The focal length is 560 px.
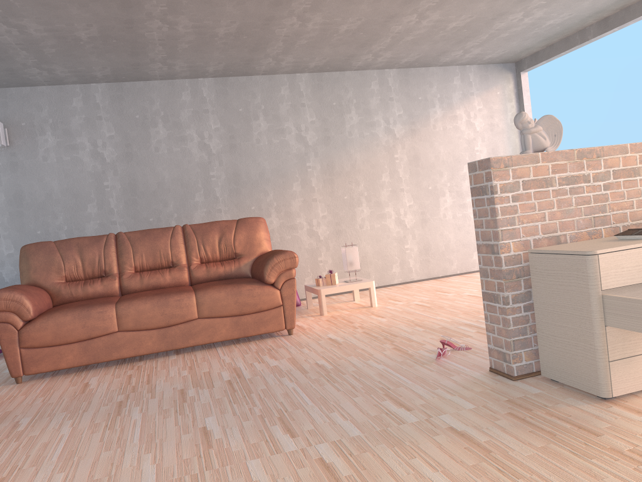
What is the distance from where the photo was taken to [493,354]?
2.77 metres

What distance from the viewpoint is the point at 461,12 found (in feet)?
15.6

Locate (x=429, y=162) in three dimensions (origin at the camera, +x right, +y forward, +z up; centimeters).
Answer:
(127, 652, 91)

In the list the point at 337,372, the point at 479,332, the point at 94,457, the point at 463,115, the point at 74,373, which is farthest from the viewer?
the point at 463,115

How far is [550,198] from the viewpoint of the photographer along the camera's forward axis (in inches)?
105

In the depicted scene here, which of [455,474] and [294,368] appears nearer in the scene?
[455,474]

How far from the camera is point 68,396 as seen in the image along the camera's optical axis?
331 cm

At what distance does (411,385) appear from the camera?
108 inches

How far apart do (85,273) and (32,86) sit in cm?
211

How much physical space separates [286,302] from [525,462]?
265 cm

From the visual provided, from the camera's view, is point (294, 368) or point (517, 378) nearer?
point (517, 378)

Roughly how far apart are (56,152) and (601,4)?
17.3ft

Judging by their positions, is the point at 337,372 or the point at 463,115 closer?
the point at 337,372

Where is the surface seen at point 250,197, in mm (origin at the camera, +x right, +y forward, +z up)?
(-754, 5946, 466)

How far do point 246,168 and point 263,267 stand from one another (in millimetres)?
1928

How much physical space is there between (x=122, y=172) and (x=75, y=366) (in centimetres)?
234

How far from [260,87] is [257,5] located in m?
1.90

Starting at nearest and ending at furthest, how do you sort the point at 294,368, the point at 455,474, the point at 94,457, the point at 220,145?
the point at 455,474
the point at 94,457
the point at 294,368
the point at 220,145

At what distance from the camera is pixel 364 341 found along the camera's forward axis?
3816mm

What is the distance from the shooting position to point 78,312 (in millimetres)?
3884

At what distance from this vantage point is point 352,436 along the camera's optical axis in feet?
7.22

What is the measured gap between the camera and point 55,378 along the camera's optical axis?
3822mm

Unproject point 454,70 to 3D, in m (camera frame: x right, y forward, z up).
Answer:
(1.59, 6.60, 2.02)
